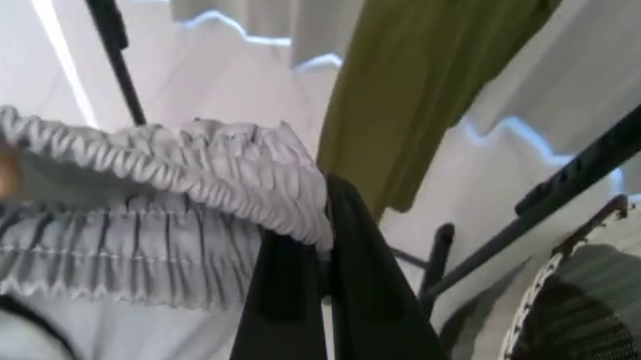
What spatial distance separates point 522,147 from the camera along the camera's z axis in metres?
1.342

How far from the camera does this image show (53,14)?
1362mm

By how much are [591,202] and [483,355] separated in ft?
2.828

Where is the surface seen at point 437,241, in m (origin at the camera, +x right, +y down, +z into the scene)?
(0.296, 0.158, 1.147)

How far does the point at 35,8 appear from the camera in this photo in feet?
4.473

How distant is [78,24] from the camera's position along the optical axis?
1.355 metres

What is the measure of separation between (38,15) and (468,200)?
1.453 m

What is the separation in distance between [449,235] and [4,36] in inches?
57.39

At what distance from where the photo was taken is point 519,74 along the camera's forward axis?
1.143 meters

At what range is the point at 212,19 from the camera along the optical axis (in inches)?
56.76

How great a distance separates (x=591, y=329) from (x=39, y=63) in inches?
64.29

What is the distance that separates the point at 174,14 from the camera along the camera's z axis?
1383 mm

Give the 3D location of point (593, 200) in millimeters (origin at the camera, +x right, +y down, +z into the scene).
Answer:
(766, 61, 1303)

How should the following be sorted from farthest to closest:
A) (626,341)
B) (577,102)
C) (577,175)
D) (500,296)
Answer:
1. (577,102)
2. (626,341)
3. (500,296)
4. (577,175)

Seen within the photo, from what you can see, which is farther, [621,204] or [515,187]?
[515,187]

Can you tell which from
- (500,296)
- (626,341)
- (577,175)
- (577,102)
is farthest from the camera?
(577,102)

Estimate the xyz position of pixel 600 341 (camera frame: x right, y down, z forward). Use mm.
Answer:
(605, 354, 989)

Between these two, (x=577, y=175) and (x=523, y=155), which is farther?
(x=523, y=155)

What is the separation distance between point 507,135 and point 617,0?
0.443m

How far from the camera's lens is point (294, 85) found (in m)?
1.356

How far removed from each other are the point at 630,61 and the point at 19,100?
1.582 m

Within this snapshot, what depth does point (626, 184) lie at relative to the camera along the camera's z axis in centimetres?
132.2
